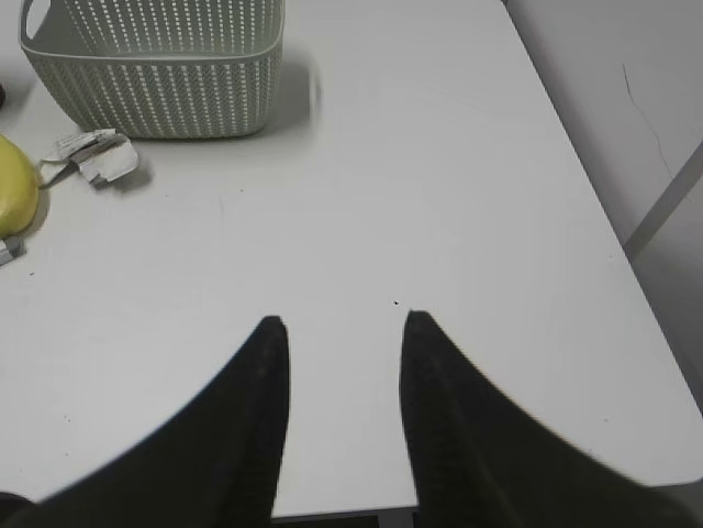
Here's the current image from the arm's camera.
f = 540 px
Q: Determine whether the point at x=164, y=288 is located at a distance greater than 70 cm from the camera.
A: No.
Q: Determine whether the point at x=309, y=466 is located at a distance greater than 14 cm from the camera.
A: Yes.
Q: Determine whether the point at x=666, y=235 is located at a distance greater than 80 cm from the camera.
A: No.
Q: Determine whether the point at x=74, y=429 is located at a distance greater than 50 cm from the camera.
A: No.
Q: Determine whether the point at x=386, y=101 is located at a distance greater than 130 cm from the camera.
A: No.
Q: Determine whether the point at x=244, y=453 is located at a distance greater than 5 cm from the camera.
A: Yes.
